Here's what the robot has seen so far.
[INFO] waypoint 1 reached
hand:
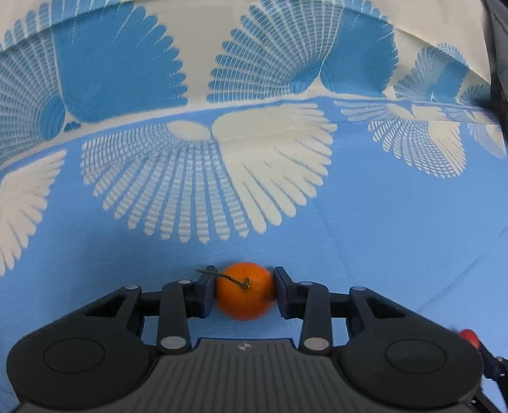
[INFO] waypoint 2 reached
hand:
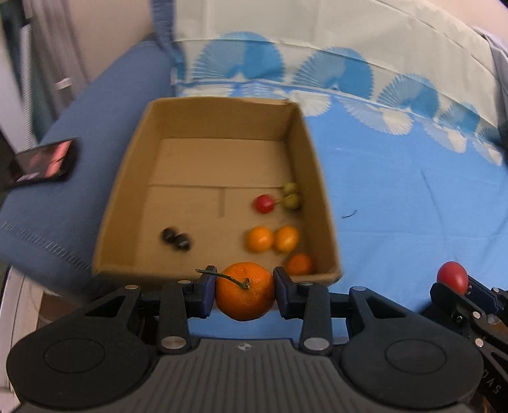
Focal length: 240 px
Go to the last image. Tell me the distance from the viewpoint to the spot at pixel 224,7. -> 48.9 centimetres from the camera.
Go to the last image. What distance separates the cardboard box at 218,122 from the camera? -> Maybe 46.0 centimetres.
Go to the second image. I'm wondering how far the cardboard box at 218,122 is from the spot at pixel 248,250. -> Approximately 26.0 centimetres.
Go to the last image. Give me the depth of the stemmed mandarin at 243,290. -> The stemmed mandarin at 243,290 sits about 12.4 centimetres away.
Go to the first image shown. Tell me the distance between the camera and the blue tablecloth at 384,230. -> It's about 19.4 centimetres away.
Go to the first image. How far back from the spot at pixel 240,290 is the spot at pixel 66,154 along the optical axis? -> It's 7.1 centimetres deeper.
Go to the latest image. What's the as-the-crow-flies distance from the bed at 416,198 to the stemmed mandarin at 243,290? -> They're about 53.1 centimetres apart.
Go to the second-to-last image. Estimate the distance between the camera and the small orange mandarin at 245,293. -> Depth: 12.6 centimetres.
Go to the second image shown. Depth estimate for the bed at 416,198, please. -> The camera is 48.0 centimetres from the bed at 416,198.
